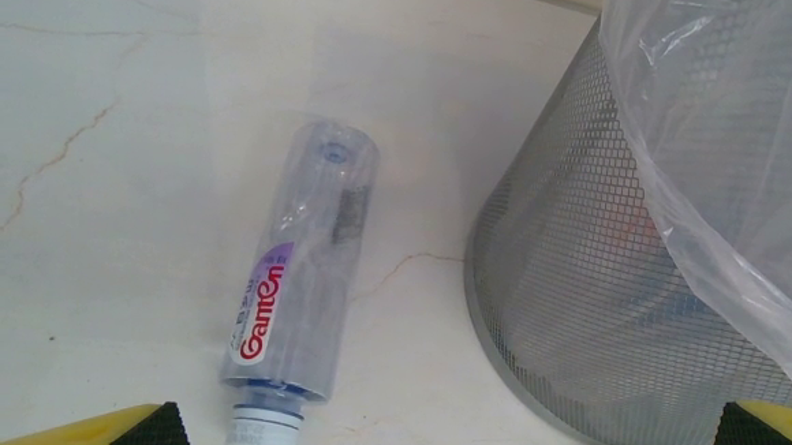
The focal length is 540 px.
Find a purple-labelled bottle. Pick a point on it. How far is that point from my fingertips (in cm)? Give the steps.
Where the fingertips would meet: pixel (446, 429), depth ≈ 9.4 cm
Purple-labelled bottle: pixel (301, 266), depth ≈ 27.0 cm
Forward = object depth - fingertip depth = 27.0 - 9.4 = 17.6 cm
Right of the fingertips ≈ -7.0 cm
Down from the fingertips ≈ -1.6 cm
Distance = √(forward² + right² + down²) = √(17.6² + (-7.0)² + (-1.6)²) = 19.0 cm
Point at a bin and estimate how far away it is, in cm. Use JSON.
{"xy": [587, 299], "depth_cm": 26.4}
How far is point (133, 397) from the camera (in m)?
0.266
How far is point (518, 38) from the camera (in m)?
0.483
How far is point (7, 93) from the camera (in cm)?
31.8
